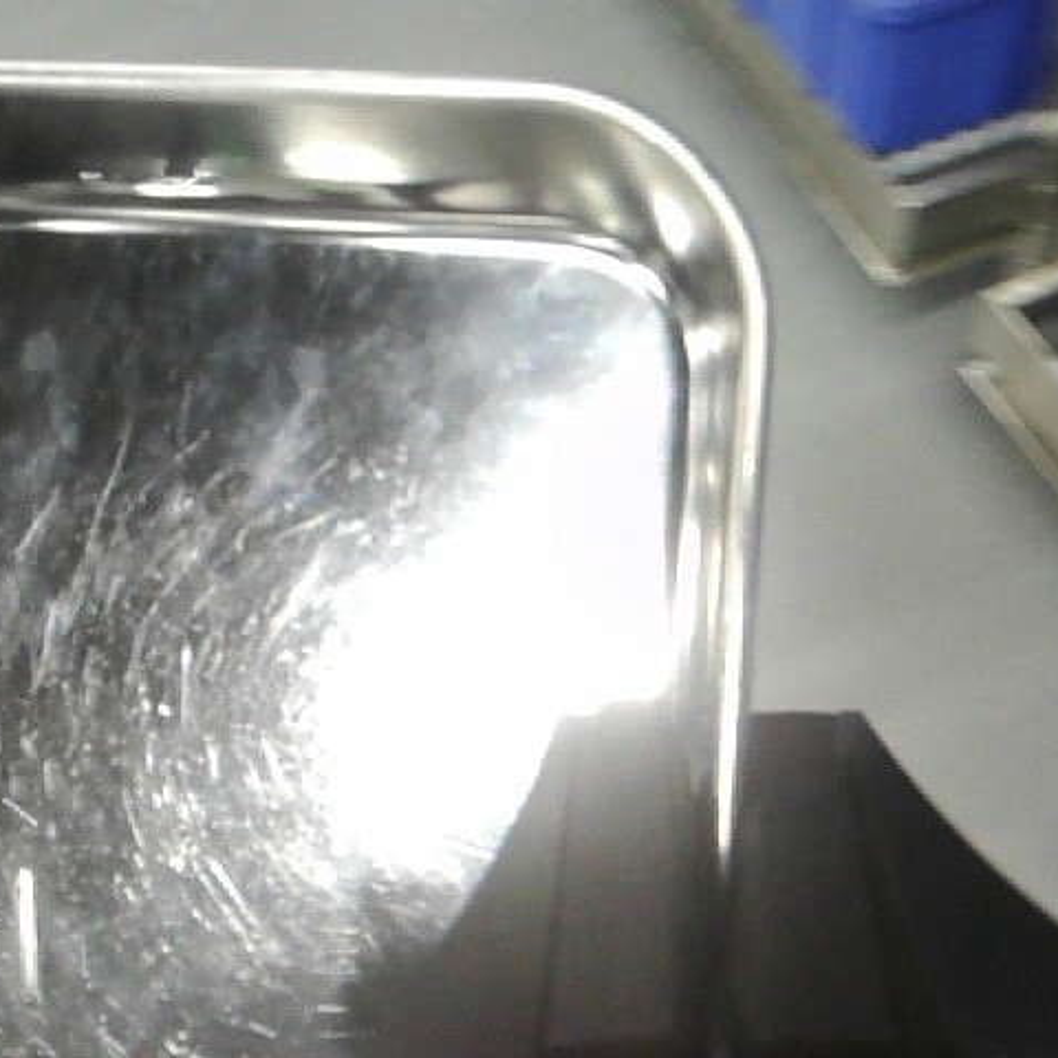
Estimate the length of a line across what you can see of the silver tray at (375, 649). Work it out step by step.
True size ≈ 13.2 cm
Edge pixels: (375, 76), (375, 962)
Size in pixels = 962 - 76 = 886 px
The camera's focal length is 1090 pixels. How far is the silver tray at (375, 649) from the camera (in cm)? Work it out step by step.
Distance from the camera = focal length · true size / size in pixels = 1090 · 13.2 / 886 = 16.2 cm
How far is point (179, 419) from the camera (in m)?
0.170
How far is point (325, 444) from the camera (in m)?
0.174
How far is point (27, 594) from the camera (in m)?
0.162
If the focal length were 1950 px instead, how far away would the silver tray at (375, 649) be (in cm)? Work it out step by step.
Distance from the camera = focal length · true size / size in pixels = 1950 · 13.2 / 886 = 29.1 cm
